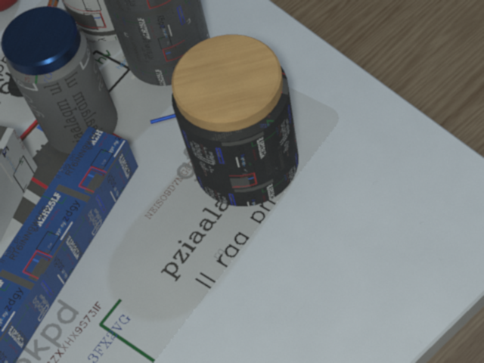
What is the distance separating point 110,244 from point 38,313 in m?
0.082

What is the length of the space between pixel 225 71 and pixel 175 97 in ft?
0.138

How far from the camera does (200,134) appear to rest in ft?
2.224

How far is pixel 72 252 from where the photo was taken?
739 mm

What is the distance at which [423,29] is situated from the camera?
1.928m

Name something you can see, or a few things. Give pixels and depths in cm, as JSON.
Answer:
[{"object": "jar", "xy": [57, 76], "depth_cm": 71.9}]

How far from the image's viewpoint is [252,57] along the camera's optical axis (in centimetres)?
68.5

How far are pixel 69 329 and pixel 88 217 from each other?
9.0 centimetres

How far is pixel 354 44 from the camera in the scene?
1.931m

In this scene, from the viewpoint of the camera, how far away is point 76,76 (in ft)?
2.393

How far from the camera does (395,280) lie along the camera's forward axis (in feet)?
2.328

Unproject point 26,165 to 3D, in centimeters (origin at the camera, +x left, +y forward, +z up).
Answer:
(18.5, 79.0, 1.3)

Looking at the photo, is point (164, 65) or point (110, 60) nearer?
point (164, 65)

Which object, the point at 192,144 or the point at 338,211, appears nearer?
the point at 192,144

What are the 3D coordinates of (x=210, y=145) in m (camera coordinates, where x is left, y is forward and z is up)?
(0.023, 0.683, 0.027)

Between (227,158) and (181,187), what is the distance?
3.84 inches

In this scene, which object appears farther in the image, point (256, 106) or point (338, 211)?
point (338, 211)

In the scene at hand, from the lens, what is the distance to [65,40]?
2.338ft
